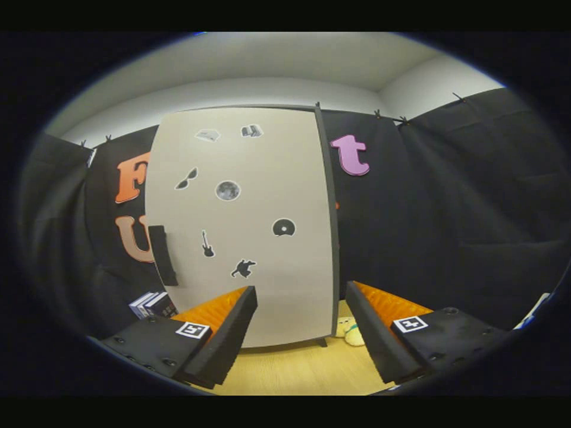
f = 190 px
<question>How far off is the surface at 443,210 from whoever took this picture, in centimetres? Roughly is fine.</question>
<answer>80 centimetres</answer>
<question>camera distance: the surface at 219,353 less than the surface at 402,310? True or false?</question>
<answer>True</answer>
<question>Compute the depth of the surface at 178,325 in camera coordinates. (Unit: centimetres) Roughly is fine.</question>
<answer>7 centimetres</answer>
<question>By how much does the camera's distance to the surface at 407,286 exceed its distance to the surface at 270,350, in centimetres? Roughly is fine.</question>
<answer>43 centimetres</answer>
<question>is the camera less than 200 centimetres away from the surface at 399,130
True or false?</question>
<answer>True</answer>
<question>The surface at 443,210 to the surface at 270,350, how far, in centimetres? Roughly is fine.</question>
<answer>110 centimetres</answer>
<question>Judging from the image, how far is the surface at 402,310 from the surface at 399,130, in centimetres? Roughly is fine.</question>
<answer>137 centimetres</answer>
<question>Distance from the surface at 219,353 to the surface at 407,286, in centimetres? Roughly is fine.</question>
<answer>120 centimetres</answer>
